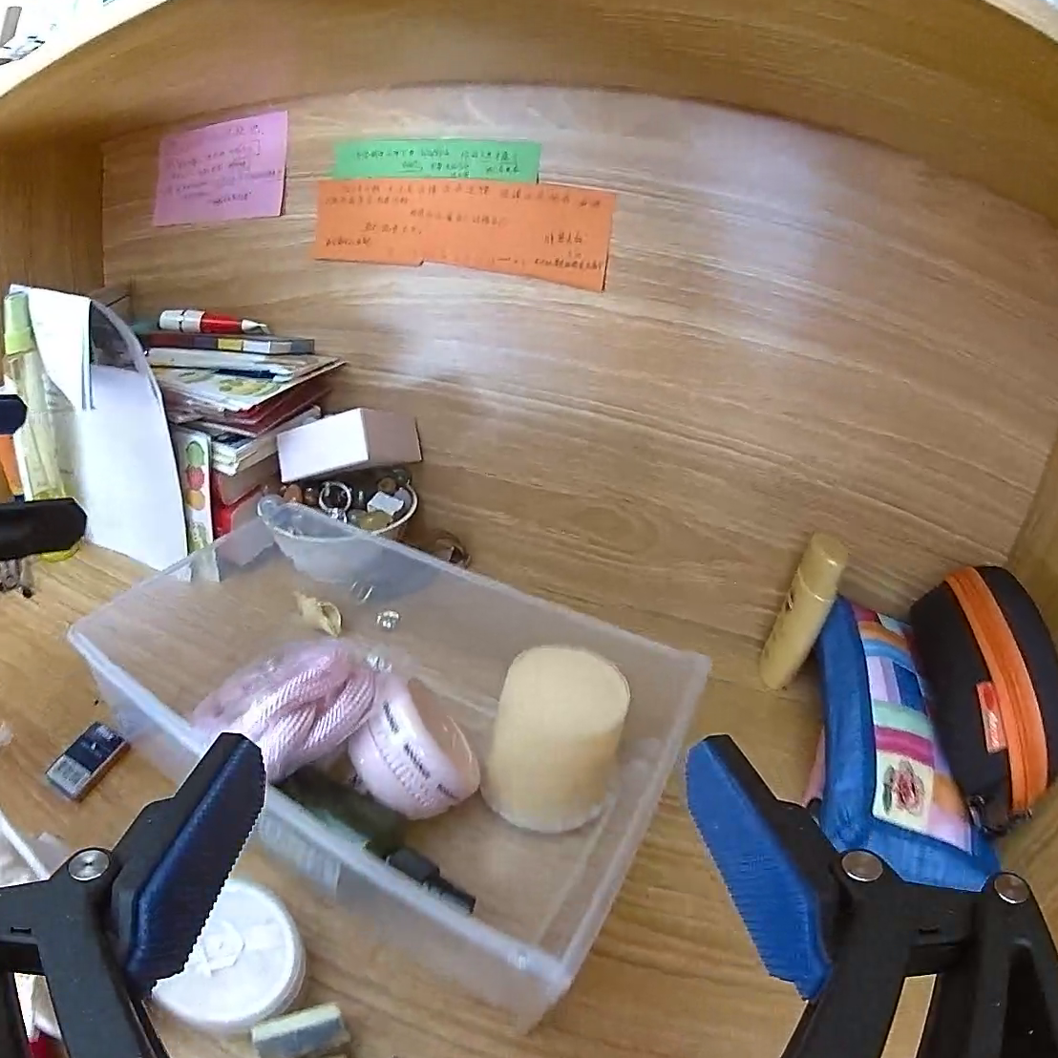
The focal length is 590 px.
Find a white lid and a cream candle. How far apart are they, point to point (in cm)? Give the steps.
White lid: pixel (234, 957), depth ≈ 16.9 cm
Cream candle: pixel (554, 737), depth ≈ 22.5 cm
Gap across the image ≈ 13.8 cm
Depth gap = 22.5 - 16.9 = 5.6 cm
Distance = √(gap across the image² + depth gap²) = √(13.8² + 5.6²) = 14.9 cm
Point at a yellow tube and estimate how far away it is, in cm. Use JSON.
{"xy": [802, 613], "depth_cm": 31.7}
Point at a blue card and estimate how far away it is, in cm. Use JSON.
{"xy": [86, 761], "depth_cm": 24.9}
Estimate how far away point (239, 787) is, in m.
0.09
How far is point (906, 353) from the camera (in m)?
0.26
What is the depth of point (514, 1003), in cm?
17.1
